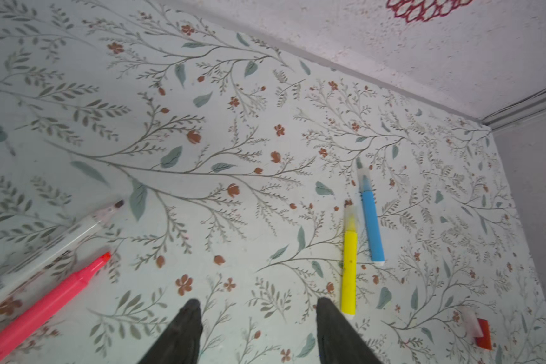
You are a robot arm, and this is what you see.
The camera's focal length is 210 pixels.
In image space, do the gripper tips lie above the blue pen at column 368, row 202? No.
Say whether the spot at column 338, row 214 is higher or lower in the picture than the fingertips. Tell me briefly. In the picture, the spot at column 338, row 214 appears higher than the fingertips.
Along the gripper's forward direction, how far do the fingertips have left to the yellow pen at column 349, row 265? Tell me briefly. 13.9 cm.
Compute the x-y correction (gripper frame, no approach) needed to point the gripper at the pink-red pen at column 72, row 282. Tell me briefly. Shift 15.0 cm to the left and 5.3 cm down.
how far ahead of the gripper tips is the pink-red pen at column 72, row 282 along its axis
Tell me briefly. Something like 6.2 cm.
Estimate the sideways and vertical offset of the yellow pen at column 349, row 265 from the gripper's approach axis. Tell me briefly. You'd move 11.6 cm to the right and 11.7 cm down.
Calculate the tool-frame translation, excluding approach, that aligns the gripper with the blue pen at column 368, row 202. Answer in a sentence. It's 16.1 cm to the right and 7.1 cm down in the gripper's frame.
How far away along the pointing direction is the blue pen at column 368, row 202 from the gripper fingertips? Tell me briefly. It's 20.7 cm.
